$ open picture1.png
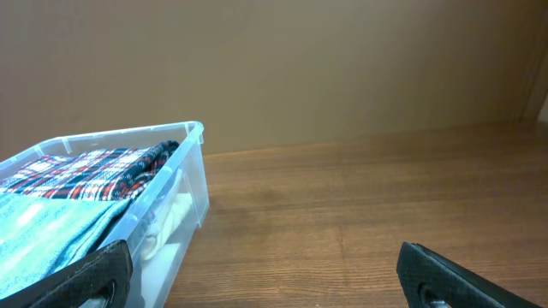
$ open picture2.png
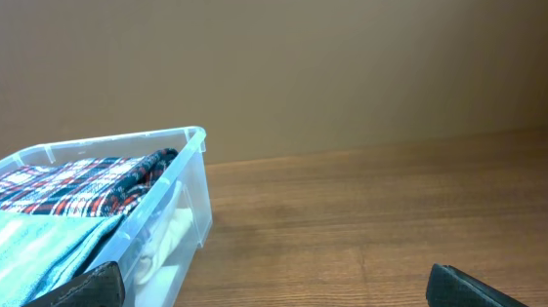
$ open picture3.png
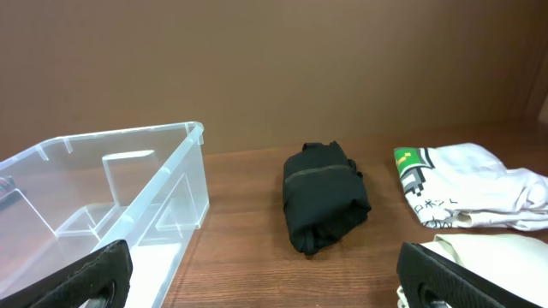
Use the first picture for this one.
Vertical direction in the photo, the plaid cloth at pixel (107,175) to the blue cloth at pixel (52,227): down.
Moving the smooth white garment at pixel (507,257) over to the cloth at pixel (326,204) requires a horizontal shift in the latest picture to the left.
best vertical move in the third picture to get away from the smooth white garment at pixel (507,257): up
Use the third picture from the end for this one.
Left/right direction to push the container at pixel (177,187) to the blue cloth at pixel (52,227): left.
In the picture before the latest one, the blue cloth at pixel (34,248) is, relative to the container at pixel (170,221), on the left.
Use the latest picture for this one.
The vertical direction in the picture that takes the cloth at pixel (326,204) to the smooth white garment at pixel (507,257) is down.
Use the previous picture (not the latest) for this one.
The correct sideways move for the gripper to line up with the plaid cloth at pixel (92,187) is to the left.
